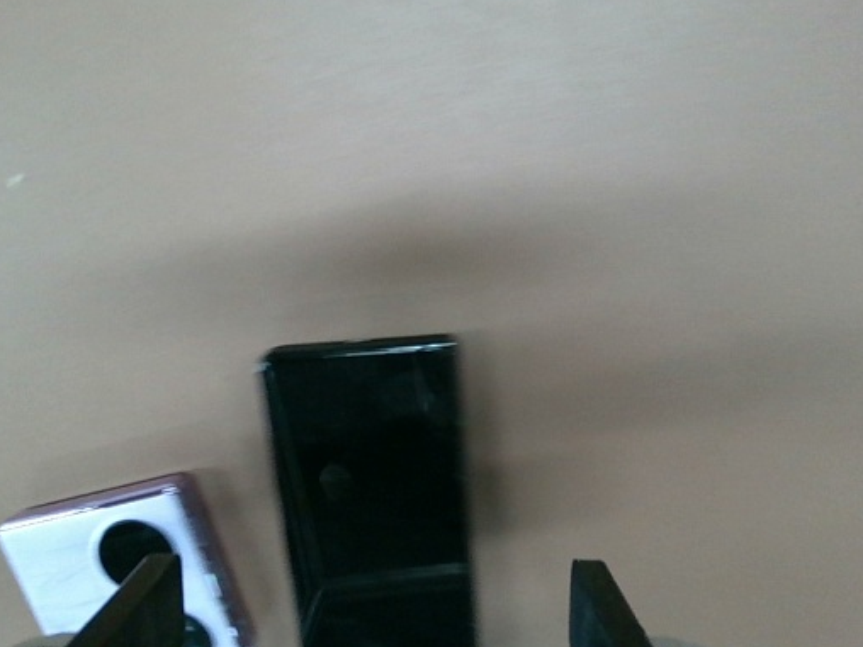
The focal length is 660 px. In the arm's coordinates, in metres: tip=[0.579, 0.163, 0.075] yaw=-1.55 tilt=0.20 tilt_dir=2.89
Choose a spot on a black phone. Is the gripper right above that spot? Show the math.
Black phone: pixel (367, 418)
Where the gripper would land: (401, 443)
Error right in the image: about -0.012 m
Error up in the image: about 0.010 m
Image right, in the arm's axes = (cos(yaw), sin(yaw)) = (cos(-1.55), sin(-1.55)) = (0.021, -1.000)
Image up, in the arm's axes = (-sin(yaw), cos(yaw)) = (1.000, 0.021)
Move = error right * image right + error up * image up = -0.012 * (0.021, -1.000) + 0.010 * (1.000, 0.021) = (0.010, 0.012) m
New position = tip + move = (0.579, 0.163) + (0.010, 0.012) = (0.589, 0.175) m
Length of the move = sqrt(0.010^2 + 0.012^2) = 0.016 m
Lined up (within 0.02 m)? 0.016 < 0.02, so yes
